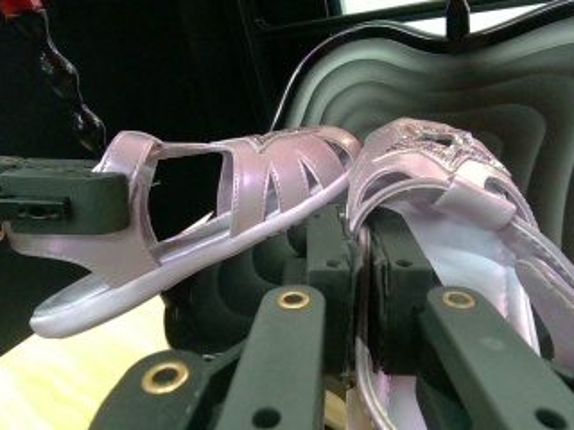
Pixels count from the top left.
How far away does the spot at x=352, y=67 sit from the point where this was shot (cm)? ~31.6 cm
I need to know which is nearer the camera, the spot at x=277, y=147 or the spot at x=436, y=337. The spot at x=436, y=337
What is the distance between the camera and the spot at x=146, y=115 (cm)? ~117.2 cm
